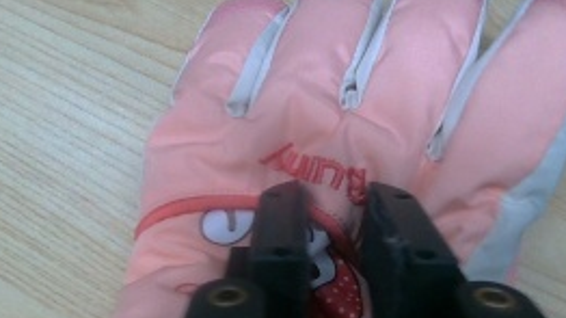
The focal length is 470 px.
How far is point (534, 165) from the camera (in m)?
0.102
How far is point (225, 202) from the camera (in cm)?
9.8
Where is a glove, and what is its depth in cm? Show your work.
Position in the image: (335, 94)
Edges: (171, 109), (522, 232)
Apparent size = √((522 − 171)² + (232 − 109)²) = 372 px
Physical size ≈ 8.6 cm
Depth = focal length × physical size / apparent size = 470 × 8.6 / 372 = 10.9 cm
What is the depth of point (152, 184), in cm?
10.4
